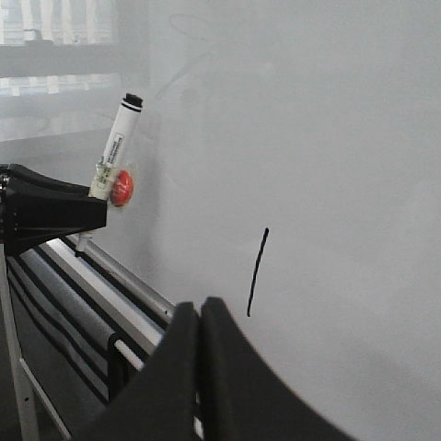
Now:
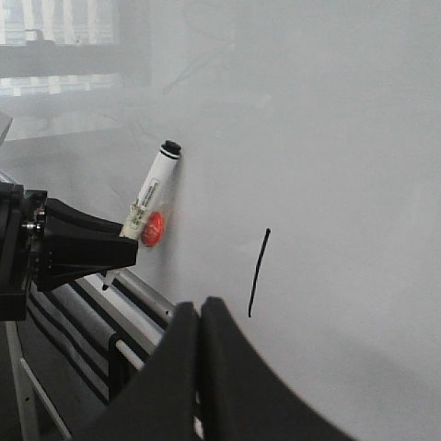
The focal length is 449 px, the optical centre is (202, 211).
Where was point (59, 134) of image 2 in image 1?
[58, 134]
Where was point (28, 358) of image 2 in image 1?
[27, 358]
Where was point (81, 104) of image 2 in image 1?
[80, 104]
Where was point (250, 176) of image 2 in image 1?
[249, 175]
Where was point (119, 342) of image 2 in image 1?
[118, 342]
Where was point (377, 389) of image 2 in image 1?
[376, 389]
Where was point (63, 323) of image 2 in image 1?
[63, 323]
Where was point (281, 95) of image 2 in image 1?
[280, 94]
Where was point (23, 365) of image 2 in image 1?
[22, 366]
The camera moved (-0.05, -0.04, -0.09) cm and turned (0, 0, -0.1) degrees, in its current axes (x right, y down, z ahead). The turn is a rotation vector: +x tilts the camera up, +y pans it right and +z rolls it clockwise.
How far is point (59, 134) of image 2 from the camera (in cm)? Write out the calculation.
In image 1: (58, 134)
Lens distortion: small
Corrected for the turn = (58, 134) rotated by (0, 0, 0.1) degrees = (58, 134)
Shift in x = 58 - 59 = -1 px, too small to triangulate
Depth ≈ 52.0 cm
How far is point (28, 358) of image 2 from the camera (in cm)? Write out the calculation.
In image 1: (27, 358)
Lens distortion: small
Corrected for the turn = (27, 358) rotated by (0, 0, 0.1) degrees = (27, 358)
Shift in x = 27 - 28 = -1 px, too small to triangulate
Depth ≈ 90.3 cm
